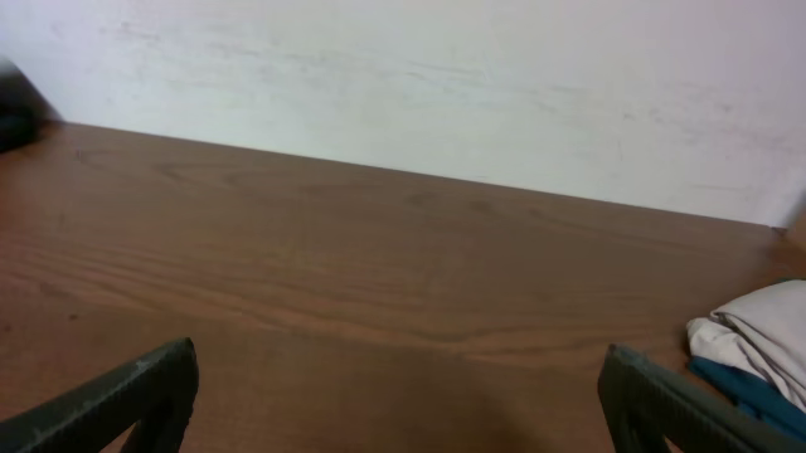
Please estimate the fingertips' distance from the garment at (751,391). I estimate 35.0 centimeters.
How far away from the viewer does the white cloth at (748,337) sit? Around 31.9 centimeters.
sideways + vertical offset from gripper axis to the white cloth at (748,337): It's 27.4 centimeters right and 14.2 centimeters down.
